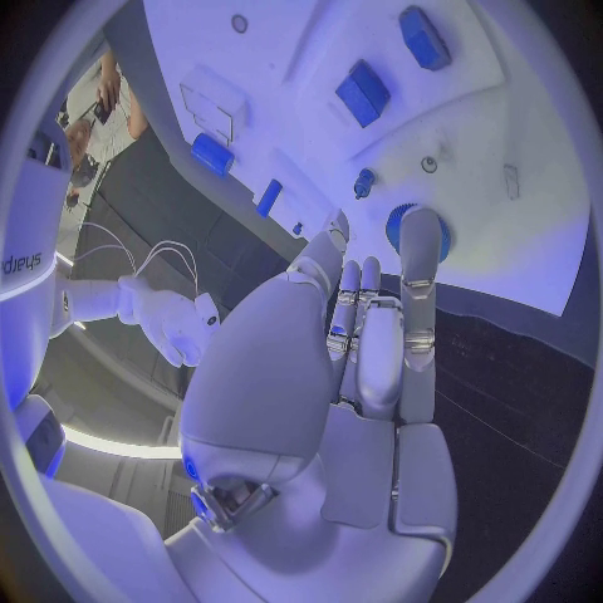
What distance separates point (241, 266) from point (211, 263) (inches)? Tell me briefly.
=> About 9.1 in, straight-line.
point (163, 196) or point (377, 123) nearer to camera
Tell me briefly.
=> Point (377, 123) is closer.
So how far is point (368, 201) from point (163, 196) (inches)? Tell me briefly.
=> ~54.8 in
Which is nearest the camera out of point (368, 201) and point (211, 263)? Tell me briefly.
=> Should be point (368, 201).
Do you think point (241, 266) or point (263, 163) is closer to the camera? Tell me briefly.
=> Pretty sure it's point (263, 163).
